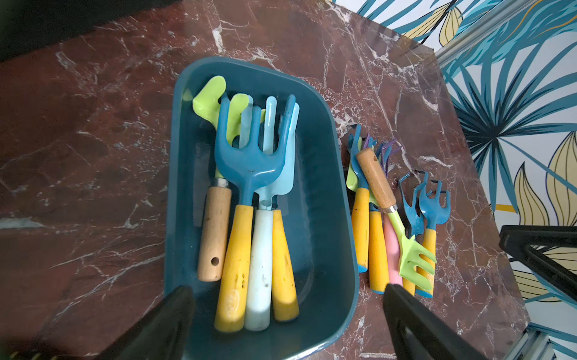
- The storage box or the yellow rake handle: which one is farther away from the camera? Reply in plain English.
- The storage box is the more distant one.
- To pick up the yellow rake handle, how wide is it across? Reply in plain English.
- It's about 2.2 cm across.
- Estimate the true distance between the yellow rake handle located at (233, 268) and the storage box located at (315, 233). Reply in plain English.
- It comes to 11.0 cm.
